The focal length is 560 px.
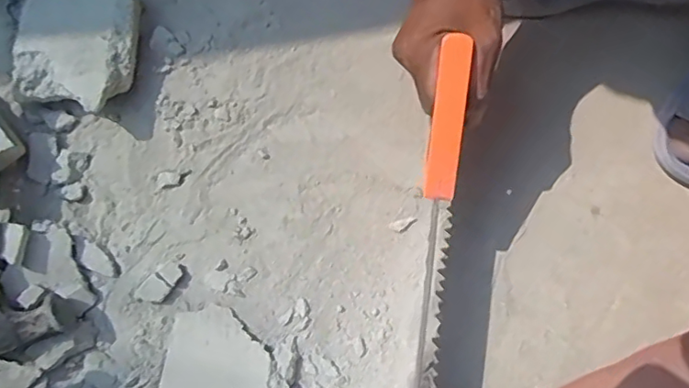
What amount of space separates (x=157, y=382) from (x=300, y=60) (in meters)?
0.322

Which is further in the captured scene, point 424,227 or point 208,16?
point 208,16

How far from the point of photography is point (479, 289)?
493 millimetres

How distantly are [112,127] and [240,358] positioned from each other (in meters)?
0.249

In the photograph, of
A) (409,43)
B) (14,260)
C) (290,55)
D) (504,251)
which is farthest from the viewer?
(290,55)

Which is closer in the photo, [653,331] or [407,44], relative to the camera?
[407,44]

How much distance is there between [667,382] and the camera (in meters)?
0.250

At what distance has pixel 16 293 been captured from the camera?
0.461 meters

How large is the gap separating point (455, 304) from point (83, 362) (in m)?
0.307

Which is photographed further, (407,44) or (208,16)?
(208,16)

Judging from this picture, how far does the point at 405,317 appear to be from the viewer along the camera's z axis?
1.579 ft

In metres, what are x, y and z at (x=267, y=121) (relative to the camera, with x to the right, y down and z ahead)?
(-0.073, -0.070, 0.544)

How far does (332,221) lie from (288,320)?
0.095 m

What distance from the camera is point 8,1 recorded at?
56.8 cm

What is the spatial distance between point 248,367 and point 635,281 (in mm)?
342

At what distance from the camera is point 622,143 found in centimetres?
53.6

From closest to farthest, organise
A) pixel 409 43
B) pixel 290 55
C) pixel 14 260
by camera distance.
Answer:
pixel 409 43
pixel 14 260
pixel 290 55

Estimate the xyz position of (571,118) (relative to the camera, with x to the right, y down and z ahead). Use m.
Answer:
(0.228, -0.076, 0.550)

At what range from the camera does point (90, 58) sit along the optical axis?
1.673 feet

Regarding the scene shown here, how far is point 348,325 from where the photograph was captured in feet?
1.583

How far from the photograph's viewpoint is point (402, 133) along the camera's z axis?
0.540m

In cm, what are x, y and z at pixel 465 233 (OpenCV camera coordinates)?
(11.1, 3.6, 50.6)

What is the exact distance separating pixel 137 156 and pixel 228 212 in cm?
10.1
